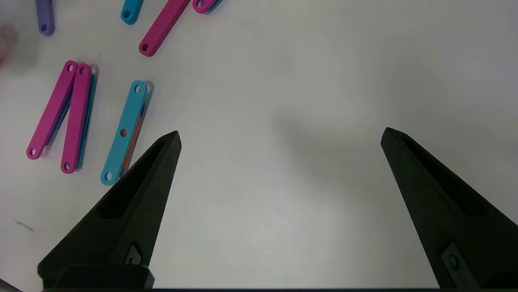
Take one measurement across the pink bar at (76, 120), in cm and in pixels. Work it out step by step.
Actual span ~ 12.8 cm
Edge pixels: (68, 173), (85, 64)
Apparent span = sqrt((85 - 68)**2 + (173 - 64)**2) = 110 px
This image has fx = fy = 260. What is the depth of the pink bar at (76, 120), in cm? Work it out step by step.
Depth = focal length * actual span / apparent span = 260 * 12.8 / 110 = 30.3 cm
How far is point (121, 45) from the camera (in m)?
0.309
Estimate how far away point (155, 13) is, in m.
0.301
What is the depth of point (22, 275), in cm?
32.3
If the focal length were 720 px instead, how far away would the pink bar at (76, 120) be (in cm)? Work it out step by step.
Depth = focal length * actual span / apparent span = 720 * 12.8 / 110 = 83.8 cm
